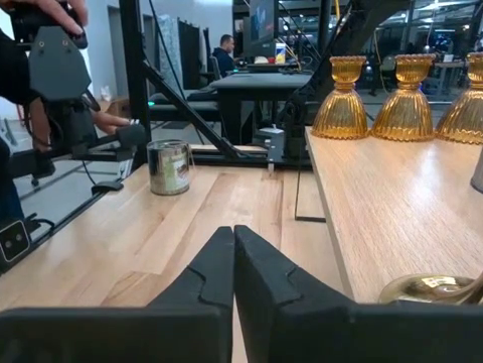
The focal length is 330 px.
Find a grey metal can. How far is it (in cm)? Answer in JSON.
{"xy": [168, 151], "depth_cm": 59.3}
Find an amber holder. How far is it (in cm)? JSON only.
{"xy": [463, 125], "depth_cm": 35.8}
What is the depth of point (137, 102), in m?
0.761
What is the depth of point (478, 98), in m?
0.355
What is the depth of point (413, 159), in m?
0.311
